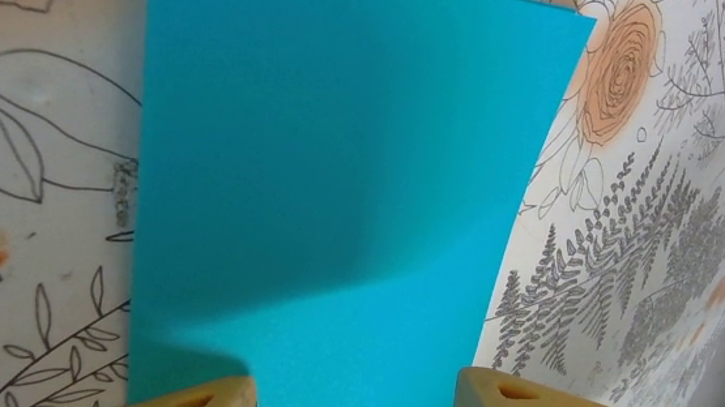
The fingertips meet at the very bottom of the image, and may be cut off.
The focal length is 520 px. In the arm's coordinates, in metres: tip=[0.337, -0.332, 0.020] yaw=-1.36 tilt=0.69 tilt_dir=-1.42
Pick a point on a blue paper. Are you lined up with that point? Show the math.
Blue paper: at (349, 115)
Going straight down, the gripper lands at: (314, 359)
Offset right in the picture ≈ 0.009 m
Offset up in the picture ≈ 0.049 m
Picture right, in the arm's axes = (cos(yaw), sin(yaw)) = (cos(-1.36), sin(-1.36)) = (0.209, -0.978)
Picture up, in the arm's axes = (-sin(yaw), cos(yaw)) = (0.978, 0.209)
Move = offset right × picture right + offset up × picture up = 0.009 × (0.209, -0.978) + 0.049 × (0.978, 0.209) = (0.050, 0.001) m
New position = tip + move = (0.337, -0.332) + (0.050, 0.001) = (0.387, -0.331) m
Length of the move = √(0.050² + 0.001²) = 0.050 m
Lined up (within 0.02 m)? 0.050 ≥ 0.02, so no
